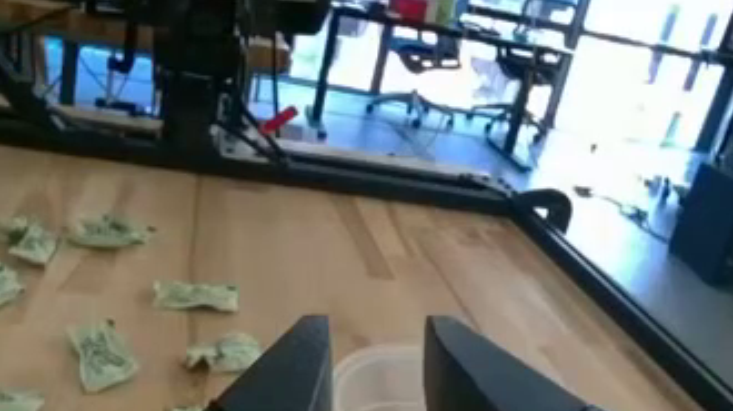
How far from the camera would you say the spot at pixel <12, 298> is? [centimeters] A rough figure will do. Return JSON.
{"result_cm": 43}
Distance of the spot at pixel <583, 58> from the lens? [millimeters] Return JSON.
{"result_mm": 4890}
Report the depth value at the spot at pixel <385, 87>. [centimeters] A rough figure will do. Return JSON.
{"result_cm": 472}
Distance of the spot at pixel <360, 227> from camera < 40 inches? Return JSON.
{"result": true}
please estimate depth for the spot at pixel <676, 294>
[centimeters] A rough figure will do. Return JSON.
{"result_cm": 333}
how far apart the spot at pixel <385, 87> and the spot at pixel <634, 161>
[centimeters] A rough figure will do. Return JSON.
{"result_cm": 170}
